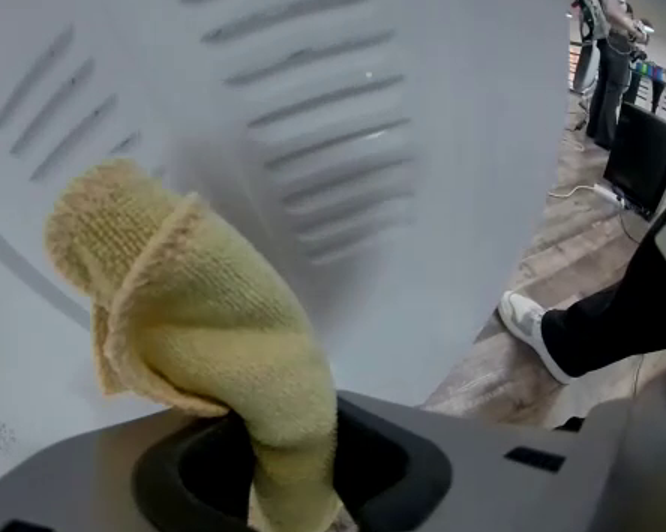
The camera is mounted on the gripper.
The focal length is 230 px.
The camera depth at the yellow cloth near (200, 327) is 55 mm.
As the crow flies, the spot at pixel (215, 248) to the yellow cloth near (200, 327) is 24 mm.
The spot at pixel (233, 306) and the spot at pixel (305, 400) sit about 39 mm from each other.
By my estimate, the spot at pixel (263, 481) is 68 mm from the camera.
Along the camera's viewing axis, the spot at pixel (278, 327) is 65 mm out.
The spot at pixel (263, 370) lies at roughly 58 mm from the camera.
The vector from the spot at pixel (278, 327) to the spot at pixel (263, 481) has a length of 72 mm.
